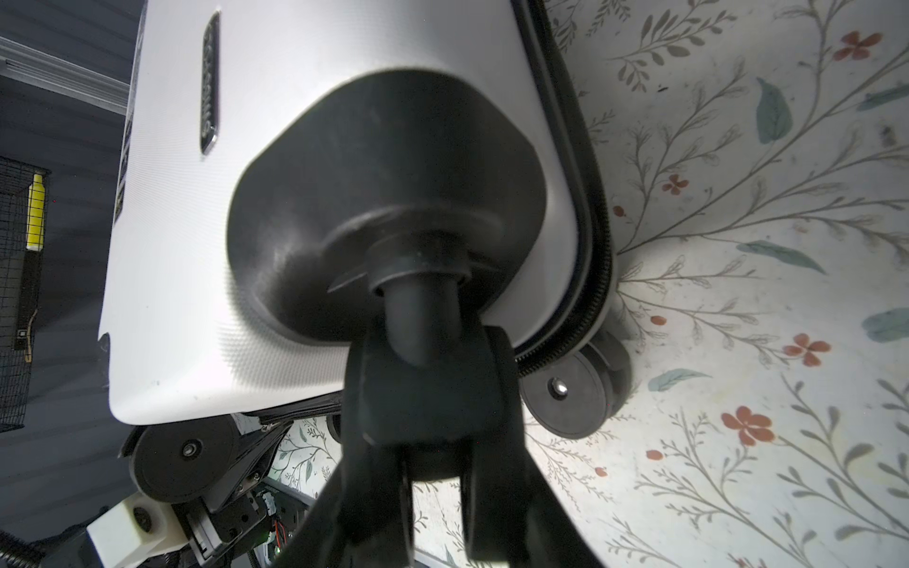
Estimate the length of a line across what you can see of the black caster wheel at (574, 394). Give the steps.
True size ≈ 6.8 cm
Opposite edges: (536, 419), (629, 361)
Size in pixels = √((629 − 536)² + (419 − 361)²) = 110 px
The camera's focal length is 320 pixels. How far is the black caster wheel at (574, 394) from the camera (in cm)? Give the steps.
Depth = focal length × true size ÷ size in pixels = 320 × 6.8 ÷ 110 = 19.8 cm
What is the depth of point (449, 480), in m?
0.07
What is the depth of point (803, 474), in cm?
15.9
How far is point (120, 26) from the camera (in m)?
0.56
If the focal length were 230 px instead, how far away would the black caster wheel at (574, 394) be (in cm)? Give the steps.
Depth = focal length × true size ÷ size in pixels = 230 × 6.8 ÷ 110 = 14.2 cm
